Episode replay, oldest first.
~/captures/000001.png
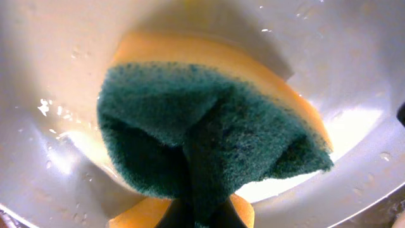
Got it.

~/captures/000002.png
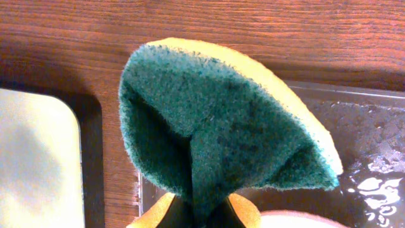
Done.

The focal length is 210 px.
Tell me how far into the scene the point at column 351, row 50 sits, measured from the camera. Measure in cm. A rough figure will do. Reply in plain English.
16 cm or so.
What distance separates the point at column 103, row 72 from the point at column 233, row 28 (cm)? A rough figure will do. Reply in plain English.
Around 13 cm, point to point.
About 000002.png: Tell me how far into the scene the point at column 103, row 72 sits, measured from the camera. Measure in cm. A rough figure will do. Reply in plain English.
The depth is 20 cm.
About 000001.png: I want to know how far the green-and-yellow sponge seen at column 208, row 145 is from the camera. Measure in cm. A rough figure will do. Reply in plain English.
The green-and-yellow sponge seen at column 208, row 145 sits about 7 cm away.
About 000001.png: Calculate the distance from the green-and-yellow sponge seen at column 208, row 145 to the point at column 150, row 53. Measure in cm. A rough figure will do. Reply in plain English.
~4 cm
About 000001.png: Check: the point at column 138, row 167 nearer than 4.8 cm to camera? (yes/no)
No
